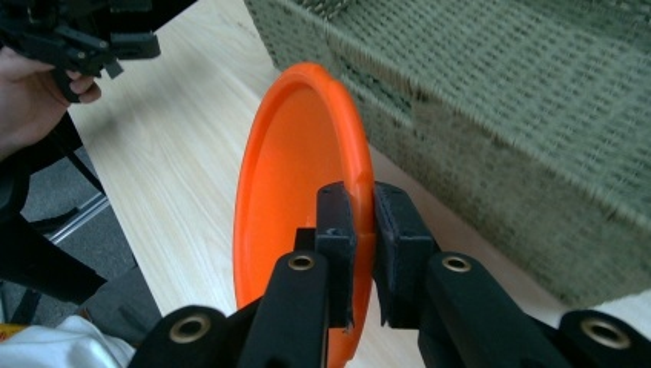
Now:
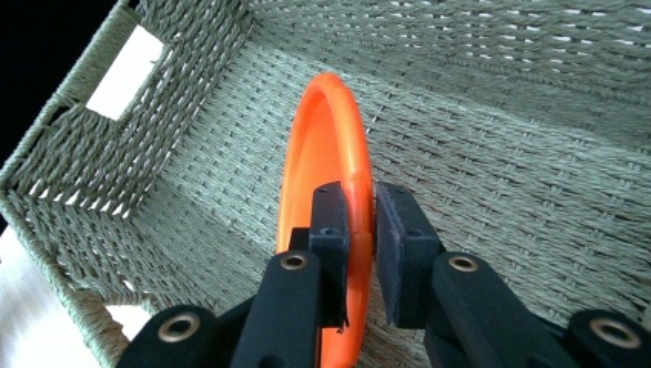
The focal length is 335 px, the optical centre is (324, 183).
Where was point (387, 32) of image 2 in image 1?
out of view
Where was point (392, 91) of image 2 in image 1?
[539, 17]
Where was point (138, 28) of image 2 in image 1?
out of view
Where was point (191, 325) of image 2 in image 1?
on the gripper
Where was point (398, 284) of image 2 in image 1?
on the gripper
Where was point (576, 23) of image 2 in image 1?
out of view
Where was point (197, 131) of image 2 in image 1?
[354, 10]
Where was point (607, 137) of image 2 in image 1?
out of view
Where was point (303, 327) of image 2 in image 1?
on the gripper
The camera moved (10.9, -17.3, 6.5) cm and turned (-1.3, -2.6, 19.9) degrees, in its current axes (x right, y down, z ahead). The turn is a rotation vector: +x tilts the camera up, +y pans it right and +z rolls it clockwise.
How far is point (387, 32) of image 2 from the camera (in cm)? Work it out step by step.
Match in image 1: out of view, so can't triangulate
Depth ≈ 25.9 cm
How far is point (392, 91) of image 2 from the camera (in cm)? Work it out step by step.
Match in image 1: (539, 17)
Lens distortion: small
Without the rotation = (539, 17) rotated by (1.3, 2.6, -19.9) degrees = (489, -66)
Shift in y = -66 - 91 = -157 px
Pixels from centre = -66 - 183 = -249 px
Depth = (focal length · move down - pixels from centre · move ahead) / shift = (335 · (-17.3) - (-249) · 6.5) / (-157) = (-5795.5 - (-1618.5)) / (-157) = -4177 / (-157) = 26.6 cm
